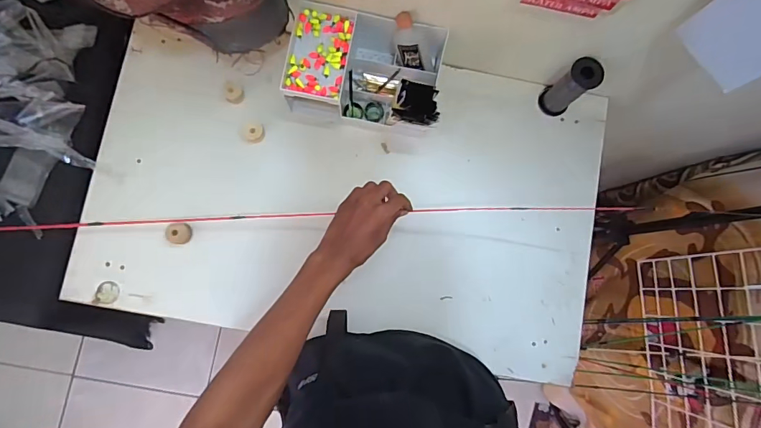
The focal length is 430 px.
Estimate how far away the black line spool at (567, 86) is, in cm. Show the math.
Endpoints: (540, 109), (600, 63)
Actual span ≈ 12.0 cm
Span in the image = √((600 - 540)² + (109 - 63)²) = 76 px
Depth = focal length × actual span / span in the image = 430 × 12.0 / 76 = 67.9 cm
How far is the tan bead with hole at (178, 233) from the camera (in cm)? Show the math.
Endpoints: (164, 233), (192, 233)
Actual span ≈ 4.4 cm
Span in the image = 192 - 164 = 28 px
Depth = focal length × actual span / span in the image = 430 × 4.4 / 28 = 67.6 cm
